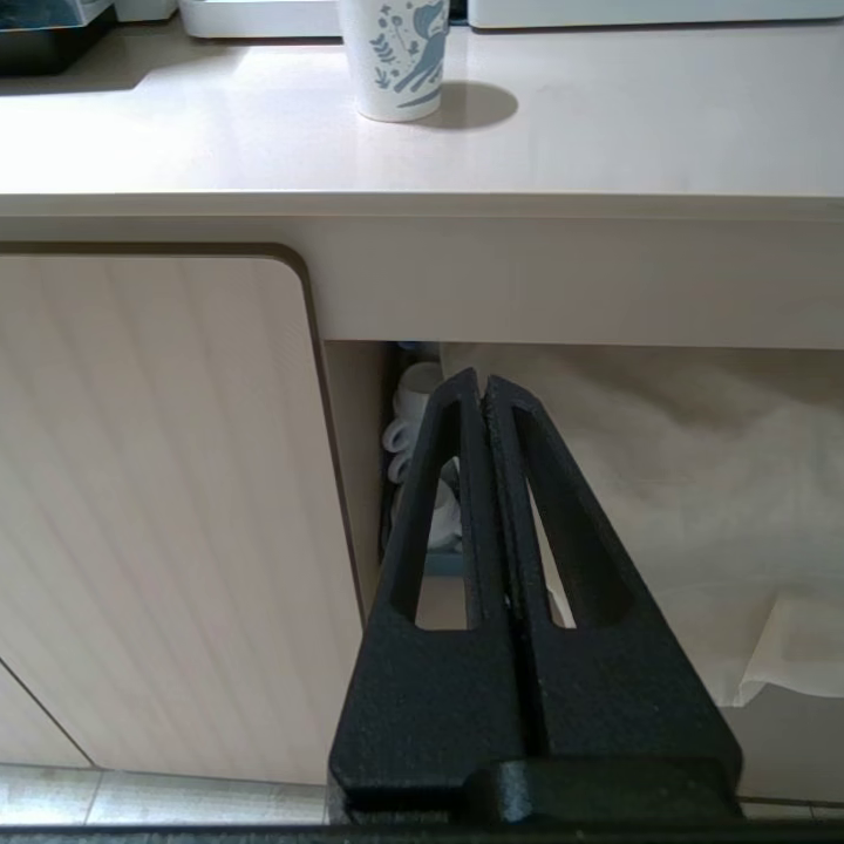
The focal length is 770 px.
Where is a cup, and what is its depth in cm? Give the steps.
Location: (386, 92)
Opposite edges: (348, 60), (443, 60)
Size in pixels = 443 - 348 = 95 px
True size ≈ 5.5 cm
Depth = focal length · true size / size in pixels = 770 · 5.5 / 95 = 44.6 cm
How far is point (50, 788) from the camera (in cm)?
105.7
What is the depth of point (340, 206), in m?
0.412
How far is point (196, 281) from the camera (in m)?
0.446
